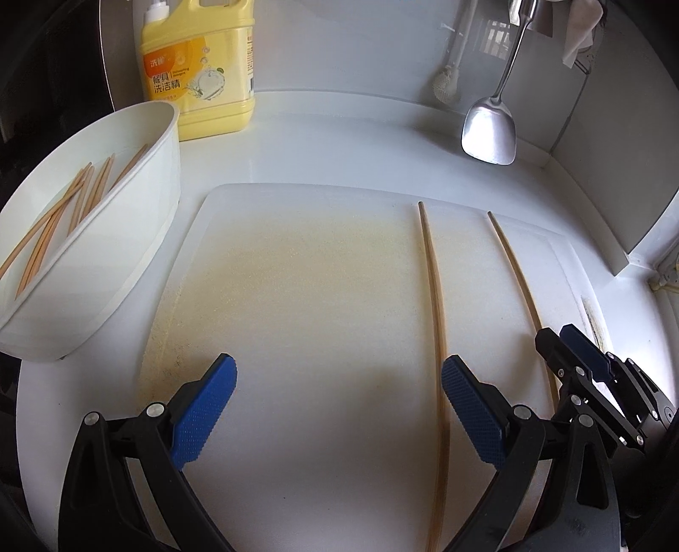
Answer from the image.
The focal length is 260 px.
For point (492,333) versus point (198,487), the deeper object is point (492,333).
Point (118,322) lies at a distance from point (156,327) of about 4.3 cm.
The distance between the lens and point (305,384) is 11.9 cm.
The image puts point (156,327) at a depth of 12.4 cm.
